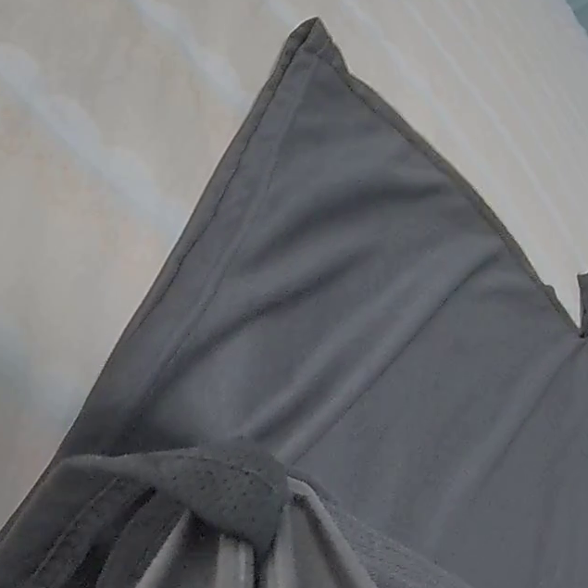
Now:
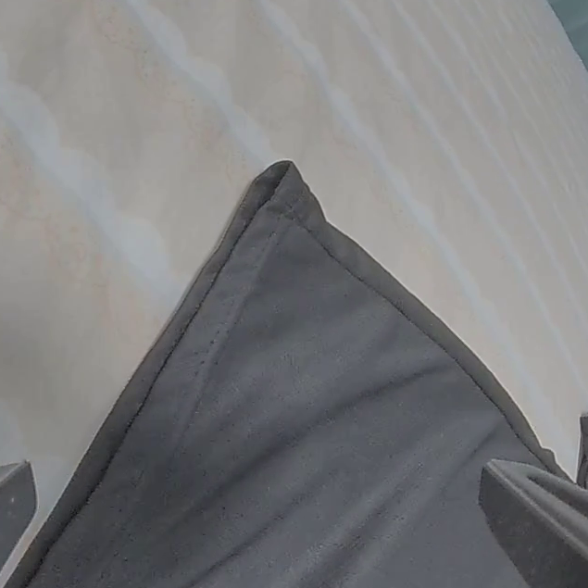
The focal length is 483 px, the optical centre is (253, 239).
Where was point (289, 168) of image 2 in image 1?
[316, 22]
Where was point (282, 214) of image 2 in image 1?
[315, 54]
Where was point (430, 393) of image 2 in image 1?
[442, 210]
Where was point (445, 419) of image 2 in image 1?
[457, 233]
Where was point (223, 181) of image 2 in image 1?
[268, 36]
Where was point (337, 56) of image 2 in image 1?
out of view
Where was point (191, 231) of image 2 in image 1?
[250, 65]
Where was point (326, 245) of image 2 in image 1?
[347, 83]
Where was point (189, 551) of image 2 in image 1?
[279, 280]
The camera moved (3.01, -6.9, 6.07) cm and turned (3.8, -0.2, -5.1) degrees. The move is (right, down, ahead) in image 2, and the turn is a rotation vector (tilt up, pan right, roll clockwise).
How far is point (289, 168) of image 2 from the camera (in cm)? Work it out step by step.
In image 1: (316, 22)
Lens distortion: too large to triangulate
Estimated depth ≈ 20.9 cm
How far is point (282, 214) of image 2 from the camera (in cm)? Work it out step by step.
In image 1: (315, 54)
Lens distortion: too large to triangulate
Estimated depth ≈ 20.4 cm
